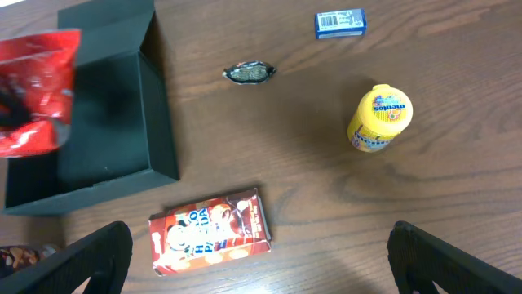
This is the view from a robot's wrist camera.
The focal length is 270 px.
From the camera's view, which way would the yellow bottle at (381, 119) have to be slid to move it away from the gripper, left or right?
Answer: Right.
Where, left or right, would the red snack bag at (37, 55) be in a left-right mirrored copy of the picture?
Answer: Right.
To measure how far the yellow bottle at (381, 119) is from the gripper, holding the tape's zero end at the gripper, which way would the tape run as seen from the camera, left or right?
Answer: Right.
